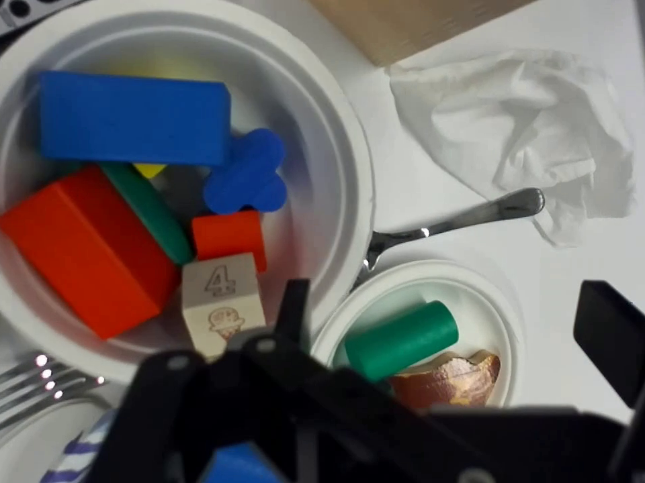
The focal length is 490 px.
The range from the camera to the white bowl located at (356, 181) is 218 mm.
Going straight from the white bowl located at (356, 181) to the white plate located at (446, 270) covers 103 mm.
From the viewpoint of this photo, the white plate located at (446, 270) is 291 mm away.
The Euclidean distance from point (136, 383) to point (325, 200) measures 144 mm.
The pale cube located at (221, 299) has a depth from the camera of 197 mm.
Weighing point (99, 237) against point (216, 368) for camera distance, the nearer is point (216, 368).
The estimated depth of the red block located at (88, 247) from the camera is 185 mm.
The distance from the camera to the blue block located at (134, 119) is 171 mm.
